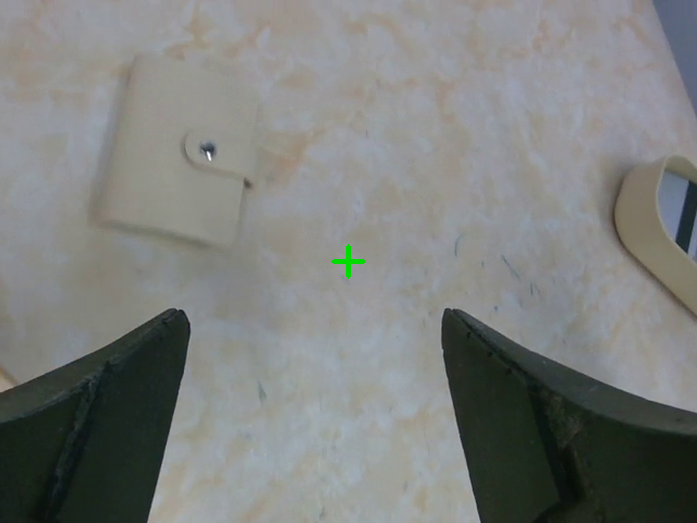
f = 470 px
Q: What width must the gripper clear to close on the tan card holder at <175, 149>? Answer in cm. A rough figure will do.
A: It's about 8cm across.
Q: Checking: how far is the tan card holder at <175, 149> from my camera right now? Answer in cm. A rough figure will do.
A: About 26cm from the camera.
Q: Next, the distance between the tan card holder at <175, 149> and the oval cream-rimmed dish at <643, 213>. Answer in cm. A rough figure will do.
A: They're about 40cm apart.
